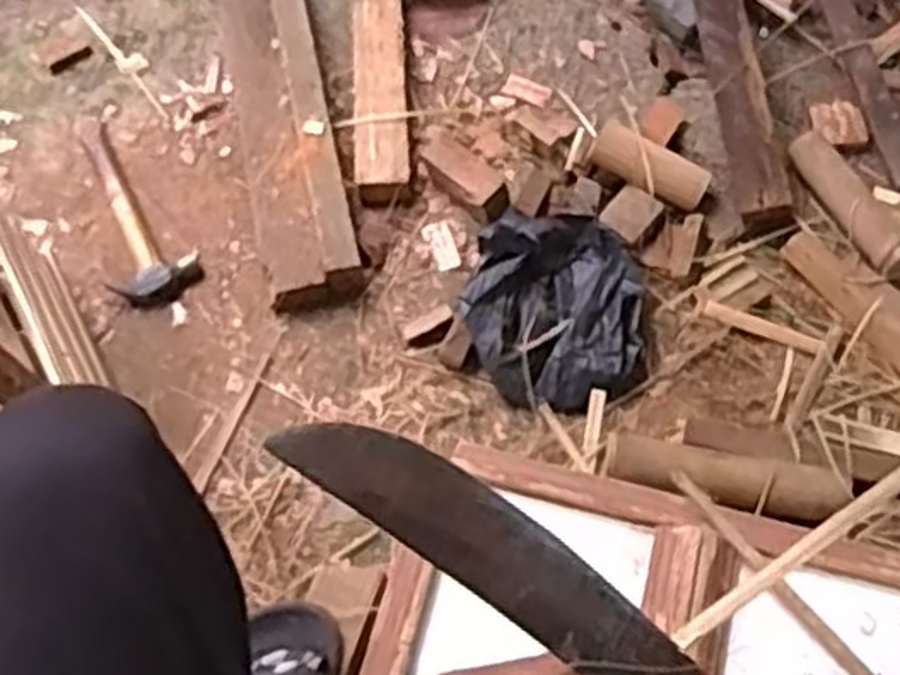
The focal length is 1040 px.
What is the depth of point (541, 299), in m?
1.08
